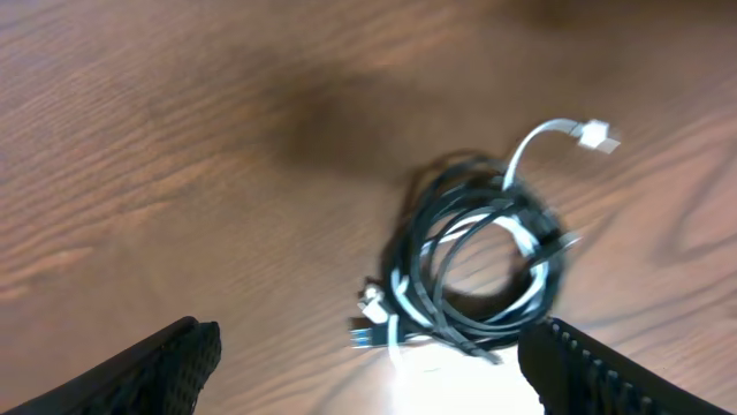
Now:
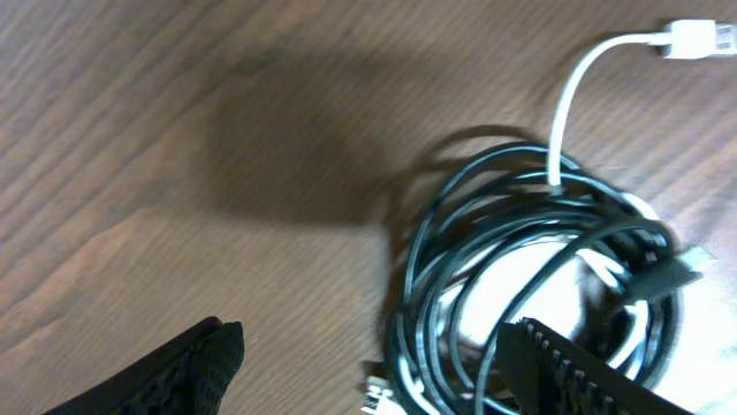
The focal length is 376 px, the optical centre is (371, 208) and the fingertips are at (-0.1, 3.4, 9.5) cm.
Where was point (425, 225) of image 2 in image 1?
[426, 199]
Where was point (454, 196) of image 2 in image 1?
[448, 183]
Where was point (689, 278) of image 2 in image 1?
[567, 247]
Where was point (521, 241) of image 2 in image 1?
[480, 209]
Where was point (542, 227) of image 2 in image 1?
[490, 202]
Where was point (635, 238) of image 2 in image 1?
[543, 223]
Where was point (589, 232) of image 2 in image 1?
[514, 210]
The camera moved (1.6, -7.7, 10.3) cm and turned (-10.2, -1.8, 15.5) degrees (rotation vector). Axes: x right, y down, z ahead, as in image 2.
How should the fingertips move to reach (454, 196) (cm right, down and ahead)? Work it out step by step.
Same point in image 1: (448, 183)
Lens distortion: small
With the camera's turn undone = (448, 183) rotated by (10.2, 1.8, -15.5) degrees = (444, 92)
Shift in y = 92 - 196 = -104 px
Pixels from centre = 92 - 208 = -116 px
Depth = (focal length * move down - pixels from centre * move ahead) / shift = (376 * (-7.7) - (-116) * 10.3) / (-104) = (-2895.2 - (-1194.8)) / (-104) = -1700.4 / (-104) = 16.4 cm
Right of the camera = (x - centre x) * depth / focal length = (454 - 371) * 16.4 / 376 = 3.6 cm
Down from the camera = (y - centre y) * depth / focal length = (196 - 208) * 16.4 / 376 = -0.5 cm
Offset = (right, down, depth) - fingertips = (3.6, -0.5, 16.4) - (-0.1, 3.4, 9.5) = (3.7, -3.9, 6.9) cm
Is that point where the fingertips would close? no
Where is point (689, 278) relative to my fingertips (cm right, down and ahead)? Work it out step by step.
Same point in image 1: (567, 247)
Lens distortion: small
With the camera's turn undone = (567, 247) rotated by (10.2, 1.8, -15.5) degrees = (579, 124)
Shift in y = 124 - 278 = -154 px
Pixels from centre = 124 - 208 = -84 px
Depth = (focal length * move down - pixels from centre * move ahead) / shift = (376 * (-7.7) - (-84) * 10.3) / (-154) = (-2895.2 - (-865.2)) / (-154) = -2030 / (-154) = 13.2 cm
Right of the camera ≈ 11.4 cm
Down from the camera ≈ 2.5 cm
Offset = (right, down, depth) - fingertips = (11.4, 2.5, 13.2) - (-0.1, 3.4, 9.5) = (11.5, -0.9, 3.7) cm
Is that point where the fingertips would close? no
